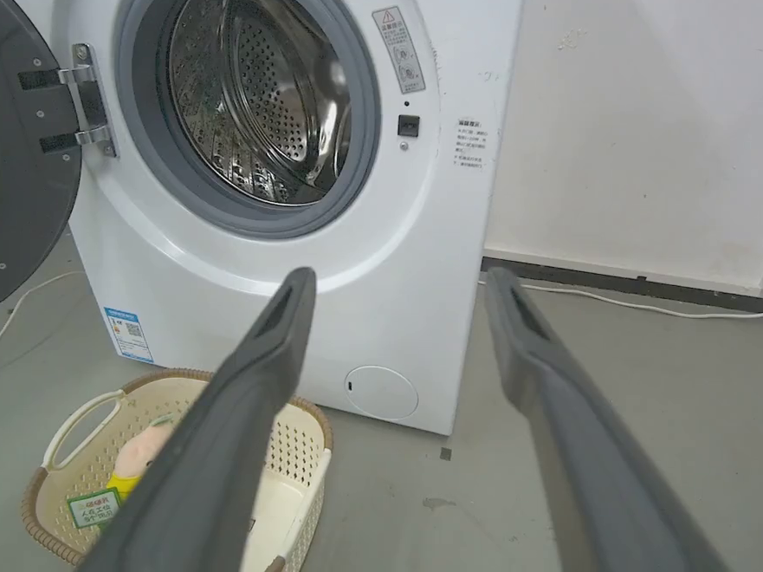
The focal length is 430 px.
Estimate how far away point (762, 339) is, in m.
0.894
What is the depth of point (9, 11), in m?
0.422
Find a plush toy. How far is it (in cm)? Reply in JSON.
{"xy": [142, 447], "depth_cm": 46.5}
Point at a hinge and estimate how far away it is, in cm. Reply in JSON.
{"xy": [80, 76], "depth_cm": 50.3}
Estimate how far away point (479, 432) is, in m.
0.683
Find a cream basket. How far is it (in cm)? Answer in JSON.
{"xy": [165, 391], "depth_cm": 57.0}
